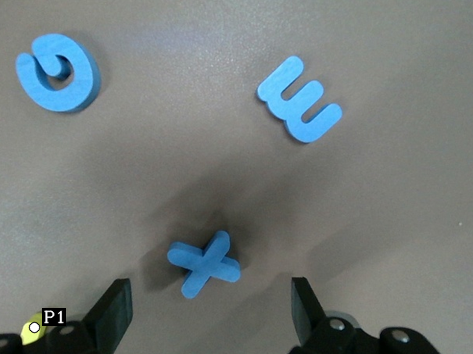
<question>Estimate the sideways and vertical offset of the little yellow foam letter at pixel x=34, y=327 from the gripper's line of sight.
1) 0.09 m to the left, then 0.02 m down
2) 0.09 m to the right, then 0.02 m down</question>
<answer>1</answer>
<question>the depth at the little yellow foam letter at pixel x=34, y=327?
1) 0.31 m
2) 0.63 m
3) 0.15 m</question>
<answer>3</answer>
